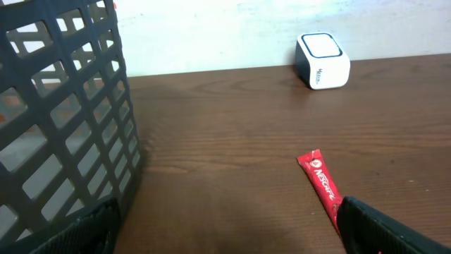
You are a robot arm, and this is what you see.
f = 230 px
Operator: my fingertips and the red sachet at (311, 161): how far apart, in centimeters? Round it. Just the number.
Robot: 25
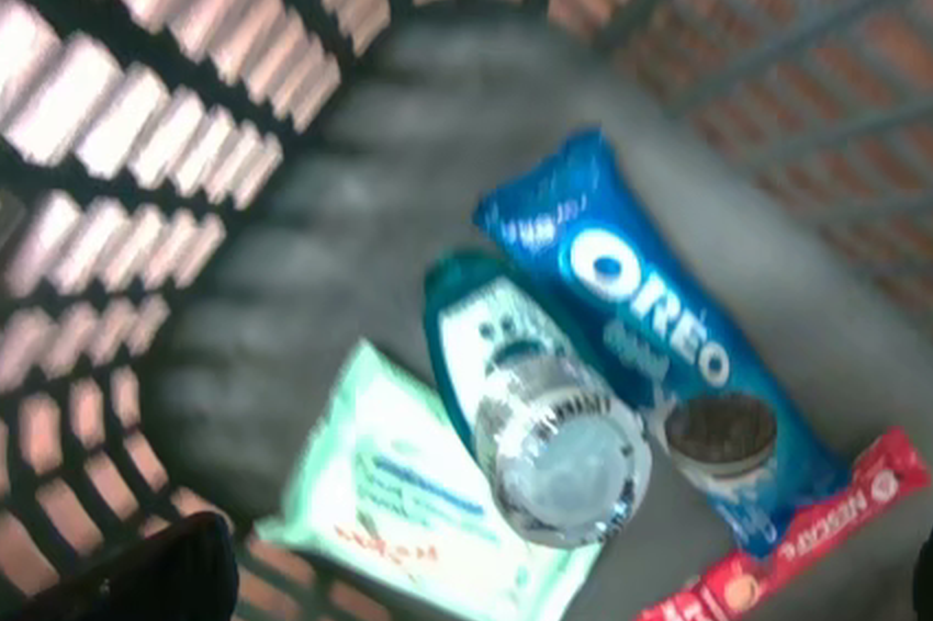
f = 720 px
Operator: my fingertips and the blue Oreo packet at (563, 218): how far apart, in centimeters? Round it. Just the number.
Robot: 19
